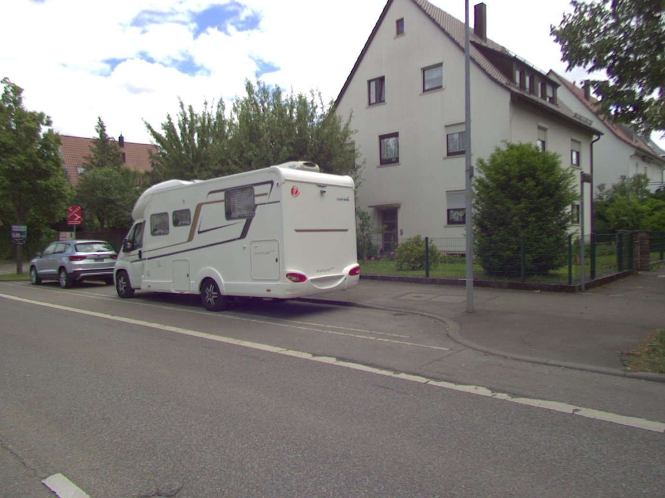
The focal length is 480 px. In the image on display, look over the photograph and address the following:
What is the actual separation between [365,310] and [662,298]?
5.74 metres

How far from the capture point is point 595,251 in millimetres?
11558

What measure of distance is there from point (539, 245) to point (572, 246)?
1.27 meters

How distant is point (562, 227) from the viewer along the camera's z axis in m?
12.3

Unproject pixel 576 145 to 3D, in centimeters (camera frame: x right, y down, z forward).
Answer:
(1210, -504, 2448)

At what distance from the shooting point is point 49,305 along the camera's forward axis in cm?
1172

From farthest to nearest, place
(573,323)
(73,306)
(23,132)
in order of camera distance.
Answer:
(23,132), (73,306), (573,323)

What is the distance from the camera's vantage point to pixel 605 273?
12.3 m

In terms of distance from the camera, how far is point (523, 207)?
11.9 m

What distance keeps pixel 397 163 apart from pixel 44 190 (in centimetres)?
1541

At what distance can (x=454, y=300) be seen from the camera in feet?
33.7

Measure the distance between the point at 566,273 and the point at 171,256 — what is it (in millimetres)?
9971

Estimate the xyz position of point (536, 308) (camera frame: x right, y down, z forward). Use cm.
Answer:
(374, 107, 911)

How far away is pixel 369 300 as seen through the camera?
35.9 ft

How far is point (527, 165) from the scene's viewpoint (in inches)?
469

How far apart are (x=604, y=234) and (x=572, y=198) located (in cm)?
135

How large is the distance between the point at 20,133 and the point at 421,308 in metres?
18.6

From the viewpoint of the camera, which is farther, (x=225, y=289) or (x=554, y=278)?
(x=554, y=278)

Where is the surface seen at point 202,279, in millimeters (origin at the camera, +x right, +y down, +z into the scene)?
(-2781, 624, 10192)

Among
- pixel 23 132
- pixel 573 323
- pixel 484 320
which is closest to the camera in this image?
pixel 573 323

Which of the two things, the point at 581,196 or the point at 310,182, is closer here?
the point at 310,182

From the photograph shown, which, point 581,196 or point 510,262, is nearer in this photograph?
point 581,196

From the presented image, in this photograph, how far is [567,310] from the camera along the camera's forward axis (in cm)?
869
